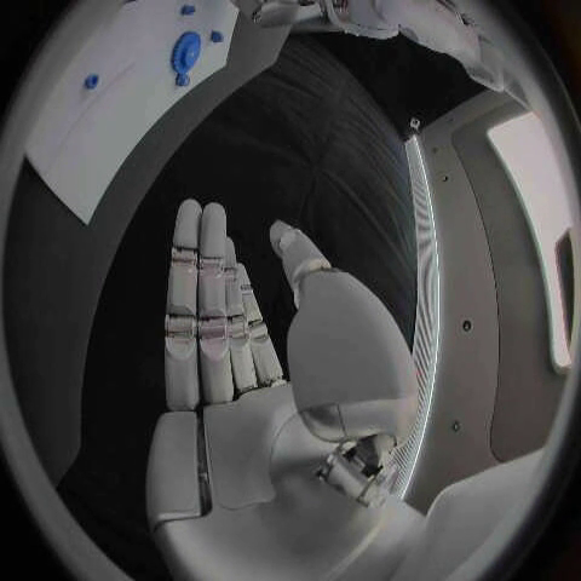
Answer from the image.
Operator: Give the depth of pixel (384, 229) relative to the camera. In inches, please. Digits only.
Robot: 47.4
Operator: What is the depth value of pixel (418, 165)? In inches, please. Digits only.
Robot: 69.3
Operator: In this picture, how far from the camera is pixel (216, 148)? In inches, please. Digits only.
Robot: 24.8
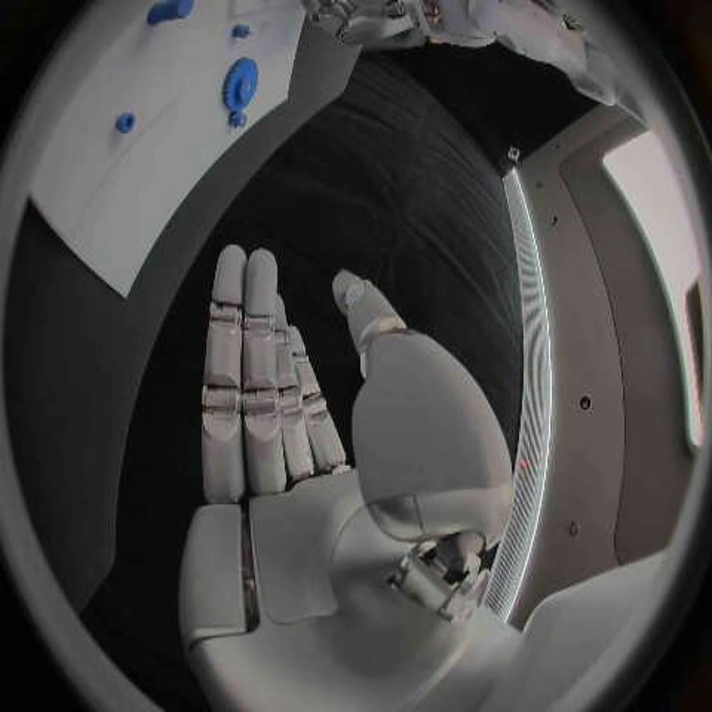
Operator: Give the depth of pixel (402, 254) relative to the camera. In inches, please. Digits only.
Robot: 35.7
Operator: What is the depth value of pixel (291, 168)? In inches, please. Digits only.
Robot: 28.2
Operator: In this picture, how far from the camera is pixel (304, 144)? In inches, please. Digits only.
Robot: 29.7
